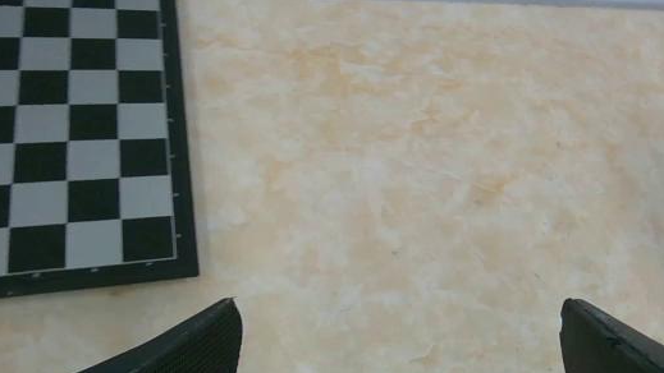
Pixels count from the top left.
How far forward of the tool tip is the checkerboard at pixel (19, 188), along the tool axis? Round it. Answer in a sentence.
Answer:
The forward distance from the fingertips along the gripper's axis to the checkerboard is 20cm.
How far laterally do the gripper fingers have to travel to be aligned with the checkerboard? Round it. Answer in a sentence.
Answer:
With respect to the gripper tips, the lateral displacement of the checkerboard is 27cm left.
